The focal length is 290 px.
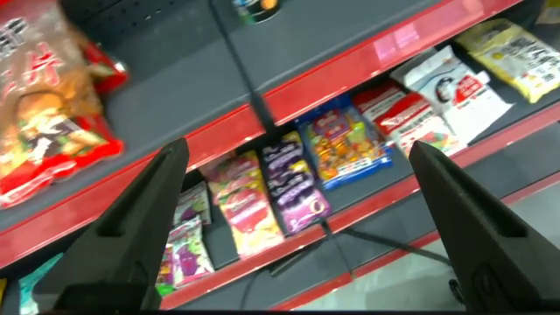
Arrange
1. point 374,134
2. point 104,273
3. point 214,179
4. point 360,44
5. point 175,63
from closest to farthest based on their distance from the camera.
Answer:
point 104,273 → point 360,44 → point 175,63 → point 374,134 → point 214,179

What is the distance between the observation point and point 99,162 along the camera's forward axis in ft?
1.13

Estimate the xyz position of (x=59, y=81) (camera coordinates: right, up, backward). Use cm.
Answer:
(-25.9, 9.8, -33.7)

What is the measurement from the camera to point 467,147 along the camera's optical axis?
63.2 cm

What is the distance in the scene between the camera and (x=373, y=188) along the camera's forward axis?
2.131ft

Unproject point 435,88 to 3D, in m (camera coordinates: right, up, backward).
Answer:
(0.366, 0.178, -0.676)

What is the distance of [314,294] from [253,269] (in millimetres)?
381

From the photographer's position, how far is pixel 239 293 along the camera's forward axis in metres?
1.01

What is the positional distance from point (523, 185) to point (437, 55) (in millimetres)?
562

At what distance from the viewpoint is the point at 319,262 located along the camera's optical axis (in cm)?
98.8

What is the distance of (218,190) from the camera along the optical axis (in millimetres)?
762

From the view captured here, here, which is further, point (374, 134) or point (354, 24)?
point (374, 134)

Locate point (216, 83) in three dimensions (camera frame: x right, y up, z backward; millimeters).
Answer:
(-77, 99, -353)

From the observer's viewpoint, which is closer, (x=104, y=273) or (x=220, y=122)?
(x=104, y=273)

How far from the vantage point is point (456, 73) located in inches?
26.73

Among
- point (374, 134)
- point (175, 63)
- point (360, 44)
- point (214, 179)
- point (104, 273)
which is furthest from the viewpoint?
point (214, 179)

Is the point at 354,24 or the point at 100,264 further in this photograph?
the point at 354,24

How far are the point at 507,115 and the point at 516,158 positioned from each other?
17.42 inches

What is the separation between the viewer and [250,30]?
15.23 inches

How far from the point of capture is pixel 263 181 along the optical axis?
0.74 meters

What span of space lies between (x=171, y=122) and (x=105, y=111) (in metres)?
0.14

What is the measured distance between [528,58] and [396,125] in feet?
1.13

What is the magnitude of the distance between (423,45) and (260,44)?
0.19 meters
